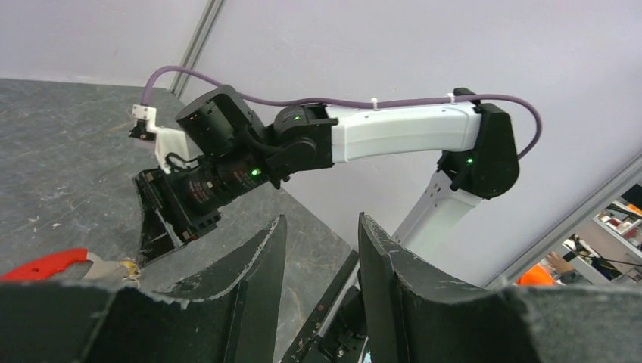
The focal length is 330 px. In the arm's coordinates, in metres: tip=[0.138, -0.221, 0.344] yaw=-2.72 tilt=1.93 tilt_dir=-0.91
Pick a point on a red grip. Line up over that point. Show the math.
Red grip: pixel (45, 265)
Going straight down, the gripper lands: below the image
Error right in the image ≈ -0.184 m
Error up in the image ≈ 0.181 m
Image right, in the arm's axes = (cos(yaw), sin(yaw)) = (cos(-2.72), sin(-2.72)) = (-0.912, -0.409)
Image up, in the arm's axes = (-sin(yaw), cos(yaw)) = (0.409, -0.912)
Move = error right × image right + error up × image up = -0.184 × (-0.912, -0.409) + 0.181 × (0.409, -0.912) = (0.242, -0.090) m
Target = tip + move = (0.138, -0.221) + (0.242, -0.090) = (0.380, -0.311) m
Length of the move = √(0.242² + (-0.090)²) = 0.258 m
Lined up before moving (within 0.02 m)? 0.258 ≥ 0.02, so no
